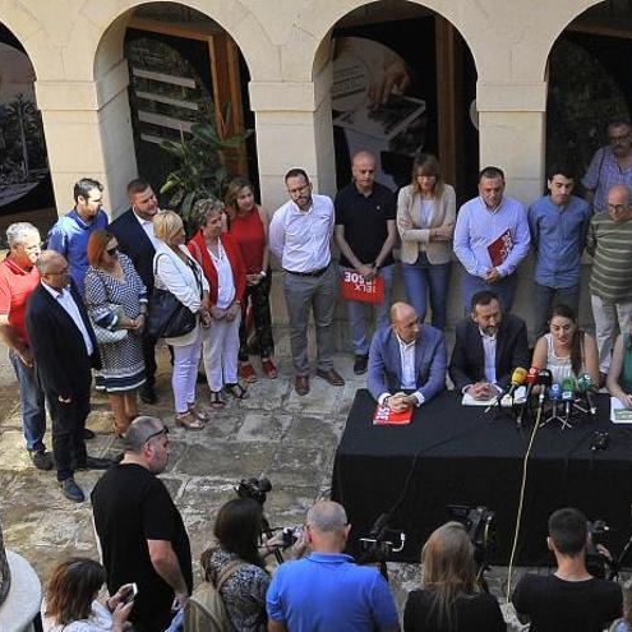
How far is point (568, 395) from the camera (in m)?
7.562
